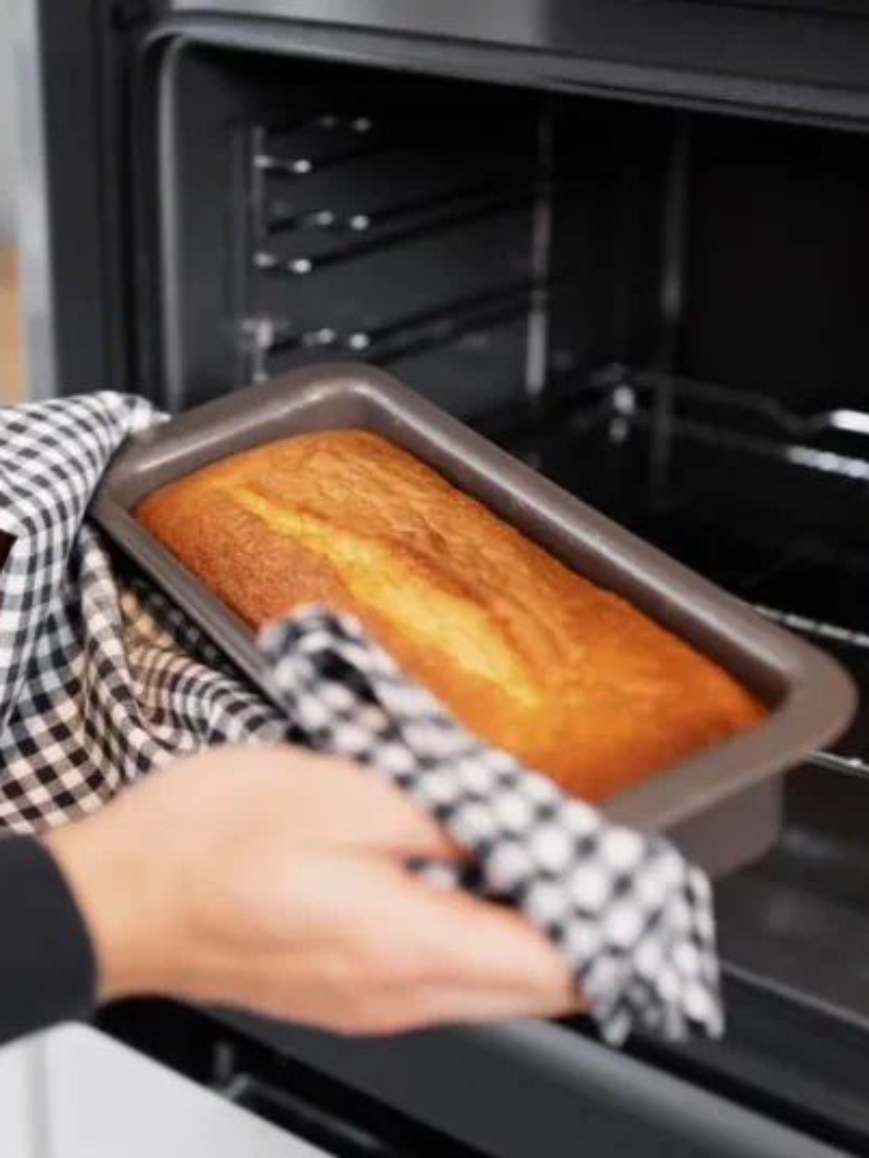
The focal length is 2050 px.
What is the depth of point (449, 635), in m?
0.824
